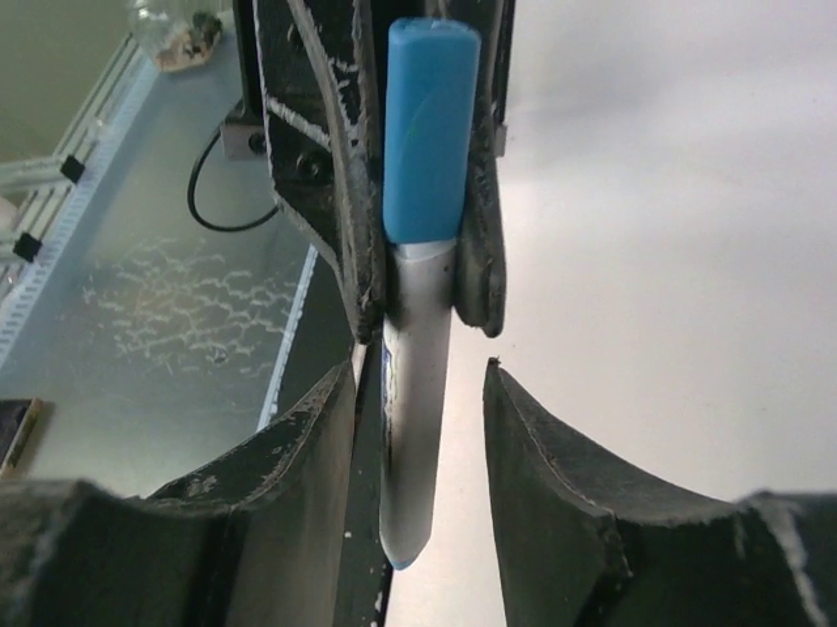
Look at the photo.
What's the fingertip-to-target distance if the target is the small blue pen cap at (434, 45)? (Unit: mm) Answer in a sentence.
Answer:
The gap from the gripper tips to the small blue pen cap at (434, 45) is around 94 mm.
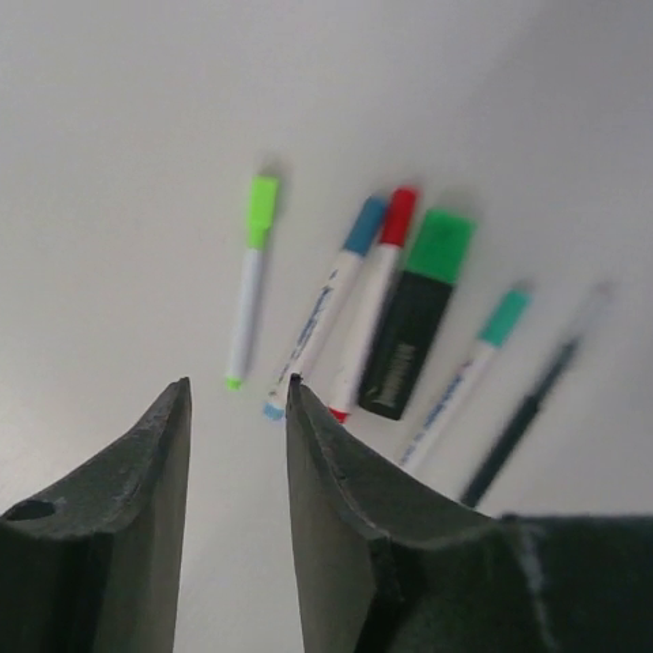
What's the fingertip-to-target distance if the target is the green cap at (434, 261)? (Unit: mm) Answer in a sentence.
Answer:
The gap from the gripper tips to the green cap at (434, 261) is around 172 mm.
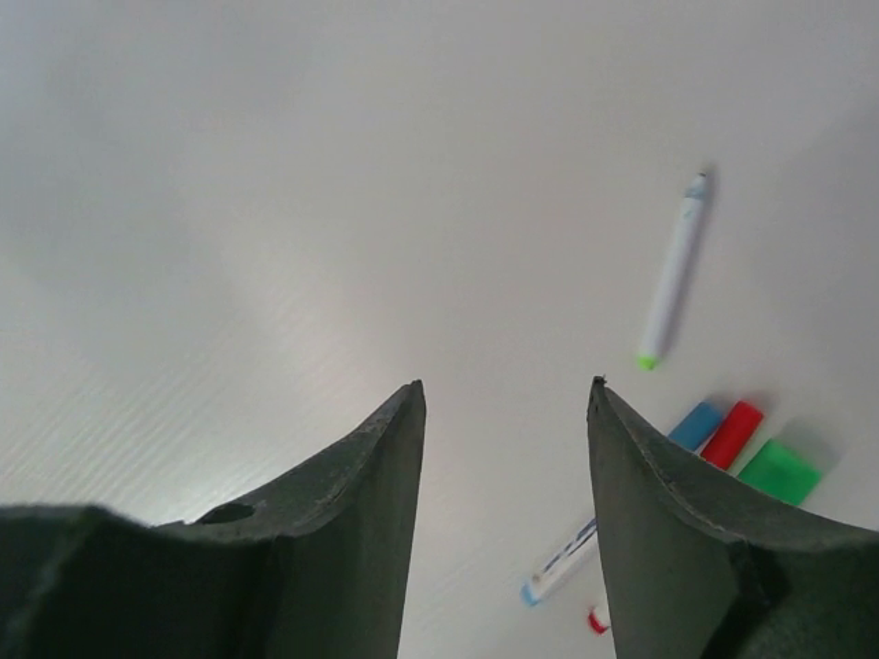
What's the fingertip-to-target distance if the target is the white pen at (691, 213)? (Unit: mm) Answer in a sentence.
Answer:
The gap from the gripper tips to the white pen at (691, 213) is around 133 mm.
